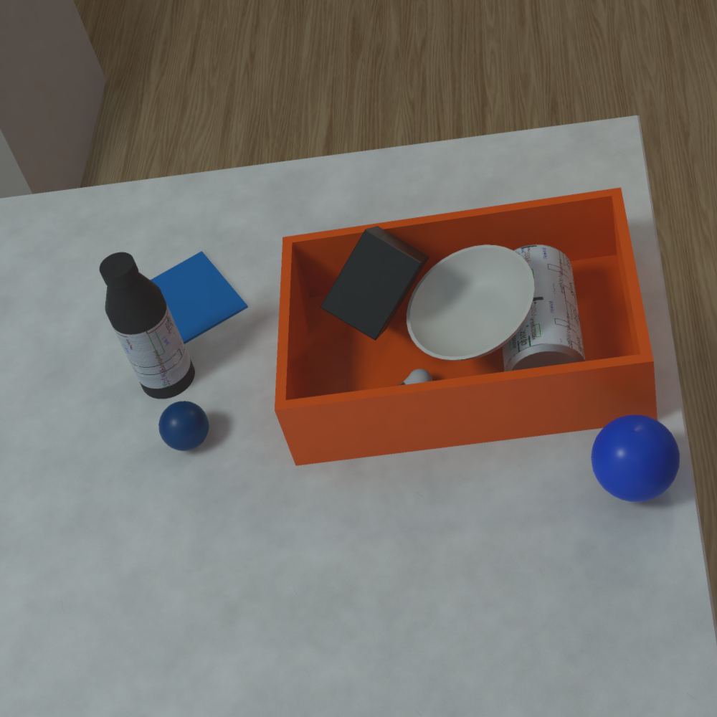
The distance from the camera to the ball at pixel <183, 426> is 3.9 ft.
The camera sees the bottle at pixel <145, 328> at a depth of 3.9 ft.
Comparing the spot at <697, 153> and the spot at <588, 263>, the more distant object is the spot at <697, 153>.
The Euclidean distance from the spot at <588, 263> to the box at pixel <374, 282> measures 0.7 ft.
The camera sees the box at pixel <374, 282> at a depth of 3.8 ft.
Looking through the camera, the spot at <376, 579> is about 3.6 ft away.
